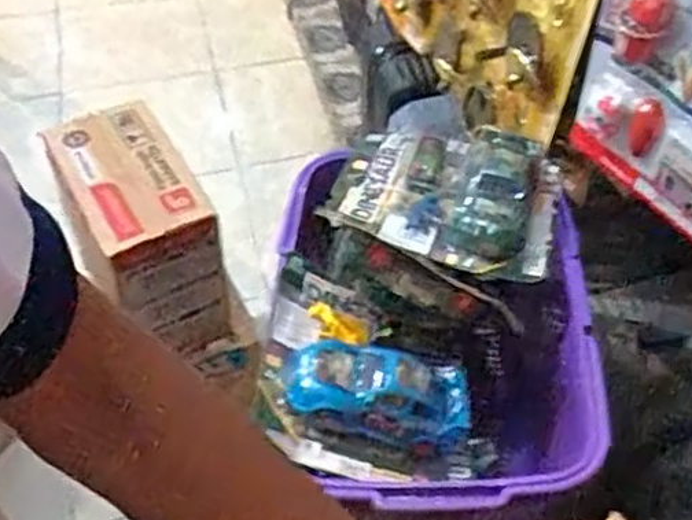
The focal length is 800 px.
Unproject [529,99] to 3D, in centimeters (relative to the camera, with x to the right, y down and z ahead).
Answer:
(21.8, -19.1, 92.6)

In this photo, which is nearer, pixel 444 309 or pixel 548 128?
pixel 444 309

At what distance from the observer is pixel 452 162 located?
0.84 meters

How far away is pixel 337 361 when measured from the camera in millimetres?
698

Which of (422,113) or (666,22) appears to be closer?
(666,22)

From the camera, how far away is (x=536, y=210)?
804 millimetres

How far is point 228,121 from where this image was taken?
2306 mm

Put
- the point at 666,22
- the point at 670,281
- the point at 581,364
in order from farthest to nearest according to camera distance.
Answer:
the point at 670,281
the point at 581,364
the point at 666,22

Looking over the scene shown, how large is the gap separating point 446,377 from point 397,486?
110mm

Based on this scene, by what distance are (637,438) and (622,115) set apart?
437 millimetres

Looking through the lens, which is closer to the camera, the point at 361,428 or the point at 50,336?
the point at 50,336

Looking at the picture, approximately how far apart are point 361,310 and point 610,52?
0.36 metres

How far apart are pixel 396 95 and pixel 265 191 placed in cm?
64.7

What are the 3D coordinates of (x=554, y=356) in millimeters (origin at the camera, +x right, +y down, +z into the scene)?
(199, 92, 757)

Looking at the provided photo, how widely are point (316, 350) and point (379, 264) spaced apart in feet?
0.32

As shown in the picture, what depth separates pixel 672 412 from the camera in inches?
39.13

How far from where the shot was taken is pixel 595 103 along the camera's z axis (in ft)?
2.61

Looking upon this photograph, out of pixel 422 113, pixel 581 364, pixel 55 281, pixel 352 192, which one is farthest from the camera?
pixel 422 113

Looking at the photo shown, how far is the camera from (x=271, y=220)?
2.03m

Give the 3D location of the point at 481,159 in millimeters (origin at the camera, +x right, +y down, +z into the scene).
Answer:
(140, -104, 817)

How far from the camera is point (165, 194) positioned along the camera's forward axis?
114.1cm

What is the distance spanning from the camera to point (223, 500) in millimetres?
376

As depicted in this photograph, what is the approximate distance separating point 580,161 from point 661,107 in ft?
0.90
